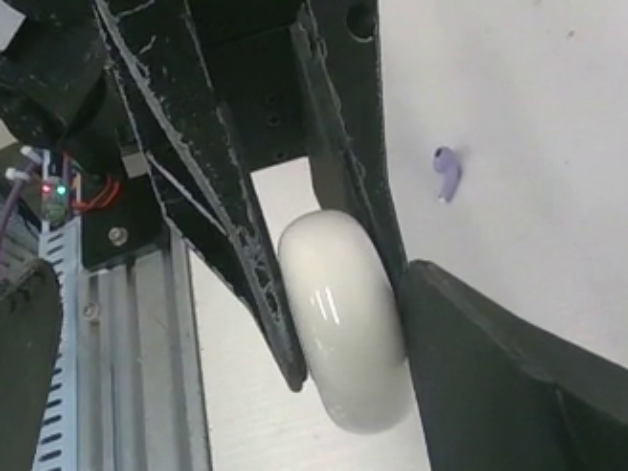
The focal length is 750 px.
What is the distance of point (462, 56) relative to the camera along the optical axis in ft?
1.581

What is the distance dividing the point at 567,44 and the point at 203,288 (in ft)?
0.884

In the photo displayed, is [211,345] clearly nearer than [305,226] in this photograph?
No

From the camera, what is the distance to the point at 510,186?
0.430 metres

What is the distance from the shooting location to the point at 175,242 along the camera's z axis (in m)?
0.510

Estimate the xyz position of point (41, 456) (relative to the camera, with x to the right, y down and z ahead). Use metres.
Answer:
(-0.177, 0.143, 0.476)

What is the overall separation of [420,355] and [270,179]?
0.367 metres

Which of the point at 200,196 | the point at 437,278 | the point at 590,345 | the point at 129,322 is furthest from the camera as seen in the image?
the point at 129,322

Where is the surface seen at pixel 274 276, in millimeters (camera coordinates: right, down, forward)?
(-10, 9, 176)

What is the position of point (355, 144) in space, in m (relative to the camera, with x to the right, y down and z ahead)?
(0.009, -0.022, 0.179)

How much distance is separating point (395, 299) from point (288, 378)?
37 millimetres

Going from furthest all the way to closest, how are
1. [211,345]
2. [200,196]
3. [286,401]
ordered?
[211,345] → [286,401] → [200,196]

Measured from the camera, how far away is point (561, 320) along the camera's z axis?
387mm

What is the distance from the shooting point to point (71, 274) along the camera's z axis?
535 millimetres

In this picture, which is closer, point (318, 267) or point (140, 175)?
point (318, 267)

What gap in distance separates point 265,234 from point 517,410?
0.309 ft

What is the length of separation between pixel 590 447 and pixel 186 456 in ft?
1.275

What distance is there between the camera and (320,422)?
1.355 ft

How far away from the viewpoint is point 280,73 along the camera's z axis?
20.9 cm

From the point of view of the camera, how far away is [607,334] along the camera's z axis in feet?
1.235

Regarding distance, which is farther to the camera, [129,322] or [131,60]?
[129,322]

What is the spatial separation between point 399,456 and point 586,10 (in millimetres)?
287

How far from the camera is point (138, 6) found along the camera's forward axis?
0.164 meters
